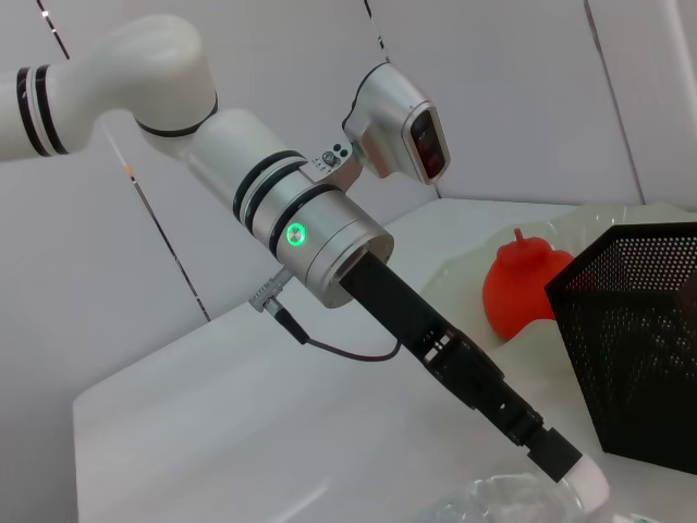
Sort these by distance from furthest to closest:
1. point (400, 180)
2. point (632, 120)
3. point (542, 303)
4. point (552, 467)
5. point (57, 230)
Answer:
point (400, 180), point (57, 230), point (632, 120), point (542, 303), point (552, 467)

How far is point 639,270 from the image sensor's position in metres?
0.38

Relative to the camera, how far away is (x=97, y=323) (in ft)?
2.86

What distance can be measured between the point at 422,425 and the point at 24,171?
60.5 cm

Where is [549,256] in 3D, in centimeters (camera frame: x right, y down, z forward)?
(14.9, -0.5, 51.0)

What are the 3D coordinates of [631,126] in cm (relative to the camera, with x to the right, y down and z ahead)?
(26.3, -13.0, 63.6)

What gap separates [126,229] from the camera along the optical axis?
0.87 meters

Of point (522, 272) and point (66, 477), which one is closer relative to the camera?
point (522, 272)

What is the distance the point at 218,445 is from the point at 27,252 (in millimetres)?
411

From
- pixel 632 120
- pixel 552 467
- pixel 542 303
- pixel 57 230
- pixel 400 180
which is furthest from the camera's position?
pixel 400 180

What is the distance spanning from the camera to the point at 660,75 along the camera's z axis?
578mm

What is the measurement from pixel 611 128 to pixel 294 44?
46.3cm

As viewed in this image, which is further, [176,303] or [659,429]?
[176,303]

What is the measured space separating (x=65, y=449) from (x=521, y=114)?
28.17 inches

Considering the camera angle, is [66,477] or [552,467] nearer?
[552,467]

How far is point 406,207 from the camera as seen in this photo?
1.03 metres

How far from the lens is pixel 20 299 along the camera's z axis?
0.83 meters

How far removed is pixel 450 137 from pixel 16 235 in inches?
22.83

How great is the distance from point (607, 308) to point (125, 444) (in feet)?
1.70

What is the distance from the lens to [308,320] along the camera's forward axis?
77.8cm

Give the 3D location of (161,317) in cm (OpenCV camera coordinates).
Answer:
(-26.5, 7.5, 90.5)

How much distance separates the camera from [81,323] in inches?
33.99

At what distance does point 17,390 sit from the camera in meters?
0.84
